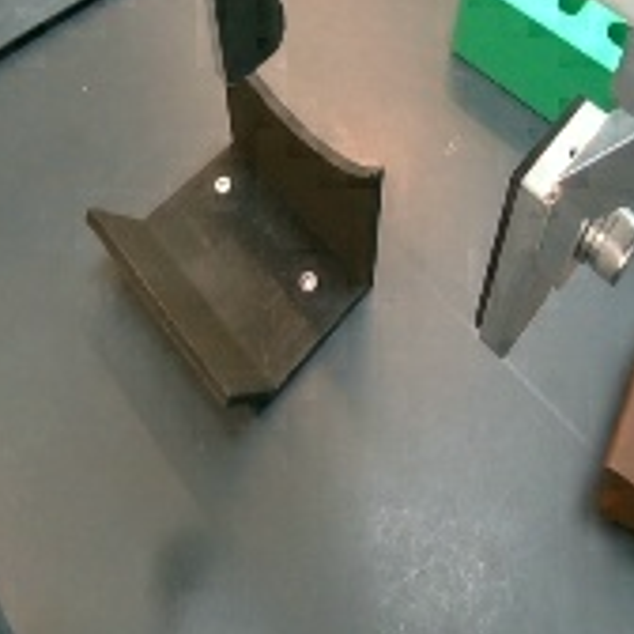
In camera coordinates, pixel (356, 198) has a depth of 11.7 in.
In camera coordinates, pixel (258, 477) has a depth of 11.7 in.
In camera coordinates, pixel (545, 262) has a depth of 4.5 in.
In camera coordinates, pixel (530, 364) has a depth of 12.6 in.
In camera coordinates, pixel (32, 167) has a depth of 15.0 in.
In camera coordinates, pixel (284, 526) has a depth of 11.3 in.
